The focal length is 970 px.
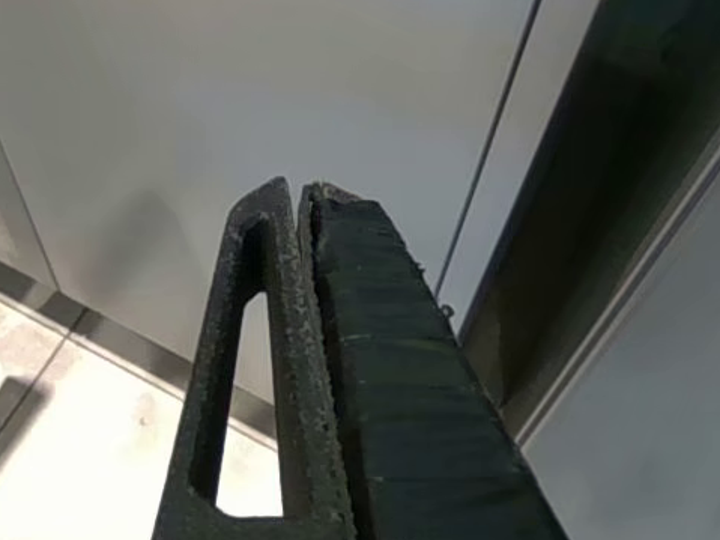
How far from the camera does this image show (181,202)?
22.95 inches

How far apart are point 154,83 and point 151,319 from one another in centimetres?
33.4

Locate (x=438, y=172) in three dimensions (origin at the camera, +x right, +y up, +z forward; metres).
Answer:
(0.033, 0.045, 0.447)

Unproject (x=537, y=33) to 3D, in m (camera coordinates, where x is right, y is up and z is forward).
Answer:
(0.062, 0.085, 0.356)

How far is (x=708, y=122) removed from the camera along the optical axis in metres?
0.269

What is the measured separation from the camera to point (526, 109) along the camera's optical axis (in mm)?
390

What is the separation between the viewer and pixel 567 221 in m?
0.440

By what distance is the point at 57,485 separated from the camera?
86.6cm

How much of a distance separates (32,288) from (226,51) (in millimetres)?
579

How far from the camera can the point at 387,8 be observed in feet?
1.227

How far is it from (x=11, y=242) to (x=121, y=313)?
11.1cm

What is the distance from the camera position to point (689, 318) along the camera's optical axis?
0.970 ft

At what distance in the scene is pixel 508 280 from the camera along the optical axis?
1.632 feet

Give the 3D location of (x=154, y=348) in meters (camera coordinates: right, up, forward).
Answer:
(-0.204, -0.077, 0.919)

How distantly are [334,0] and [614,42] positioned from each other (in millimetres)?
108

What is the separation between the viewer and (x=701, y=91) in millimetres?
282
